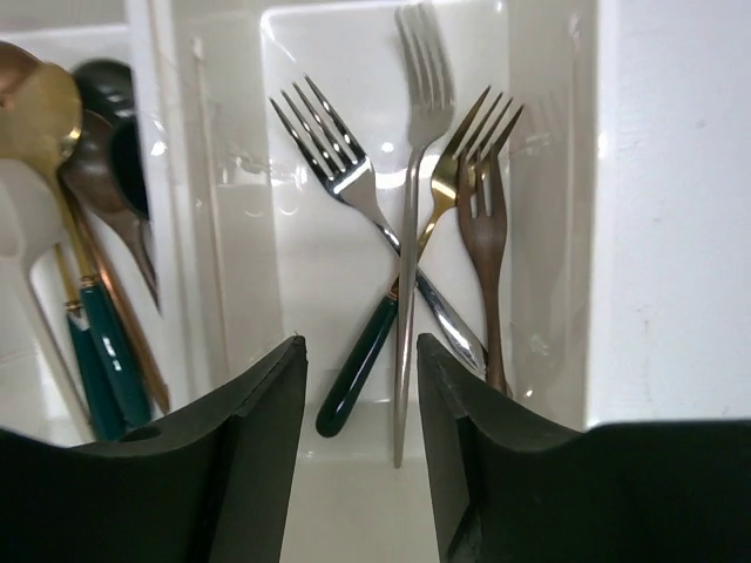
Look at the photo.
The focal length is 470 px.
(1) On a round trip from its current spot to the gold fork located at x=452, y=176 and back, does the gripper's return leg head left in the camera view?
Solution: Yes.
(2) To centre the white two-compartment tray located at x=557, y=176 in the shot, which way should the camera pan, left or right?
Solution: Right.
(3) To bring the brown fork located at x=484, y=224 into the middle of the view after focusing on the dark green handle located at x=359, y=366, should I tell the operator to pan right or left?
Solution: Right.
